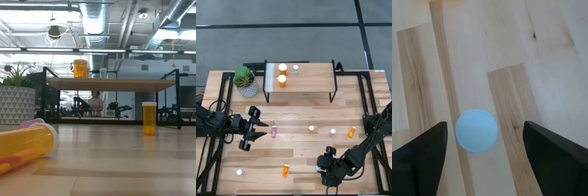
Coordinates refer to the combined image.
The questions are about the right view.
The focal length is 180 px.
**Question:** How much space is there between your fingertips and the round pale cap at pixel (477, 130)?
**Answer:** 7 millimetres.

